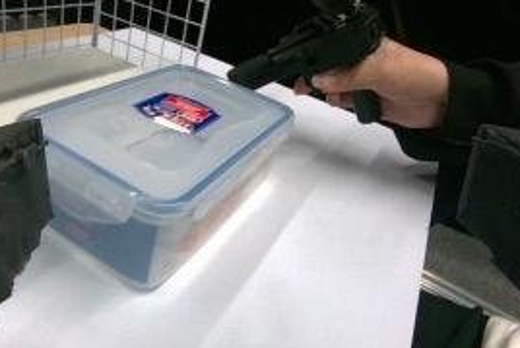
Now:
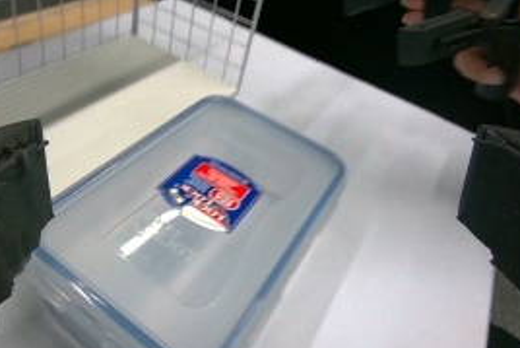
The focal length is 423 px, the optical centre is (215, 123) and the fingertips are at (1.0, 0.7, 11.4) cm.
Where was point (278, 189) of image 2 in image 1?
[235, 117]
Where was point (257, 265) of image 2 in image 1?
[217, 156]
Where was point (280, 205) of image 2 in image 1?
[237, 125]
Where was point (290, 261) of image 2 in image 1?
[246, 155]
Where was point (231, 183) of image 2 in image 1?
[195, 109]
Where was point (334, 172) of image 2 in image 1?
[283, 113]
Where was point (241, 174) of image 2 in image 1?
[204, 105]
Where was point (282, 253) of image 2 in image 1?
[240, 151]
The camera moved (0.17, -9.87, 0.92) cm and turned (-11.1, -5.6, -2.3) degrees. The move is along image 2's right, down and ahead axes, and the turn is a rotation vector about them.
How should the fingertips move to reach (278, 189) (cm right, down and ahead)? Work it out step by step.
Same point in image 1: (235, 117)
Lens distortion: small
Without the rotation = (235, 117) rotated by (11.1, 5.6, 2.3) degrees = (280, 35)
Disparity in y = 35 - 189 = -154 px
Pixels from centre = 35 - 123 = -88 px
Depth = (focal length × move down - pixels from centre × move ahead) / disparity = (423 × (-9.87) - (-88) × 0.92) / (-154) = (-4175.01 - (-80.96)) / (-154) = -4094.05 / (-154) = 26.6 cm
Right of the camera = (x - centre x) × depth / focal length = (278 - 215) × 26.6 / 423 = 4.0 cm
Down from the camera = (y - centre y) × depth / focal length = (189 - 123) × 26.6 / 423 = 4.2 cm
Offset = (right, down, depth) - fingertips = (4.0, 4.2, 26.6) - (1.0, 0.7, 11.4) = (3.0, 3.5, 15.2) cm
Between the fingers? no
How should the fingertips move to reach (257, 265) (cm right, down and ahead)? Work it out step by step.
Same point in image 1: (217, 156)
Lens distortion: small
Without the rotation = (217, 156) rotated by (11.1, 5.6, 2.3) degrees = (259, 75)
Disparity in y = 75 - 265 = -190 px
Pixels from centre = 75 - 123 = -48 px
Depth = (focal length × move down - pixels from centre × move ahead) / disparity = (423 × (-9.87) - (-48) × 0.92) / (-190) = (-4175.01 - (-44.16)) / (-190) = -4130.85 / (-190) = 21.7 cm
Right of the camera = (x - centre x) × depth / focal length = (257 - 215) × 21.7 / 423 = 2.2 cm
Down from the camera = (y - centre y) × depth / focal length = (265 - 123) × 21.7 / 423 = 7.3 cm
Offset = (right, down, depth) - fingertips = (2.2, 7.3, 21.7) - (1.0, 0.7, 11.4) = (1.2, 6.6, 10.3) cm
Between the fingers? no
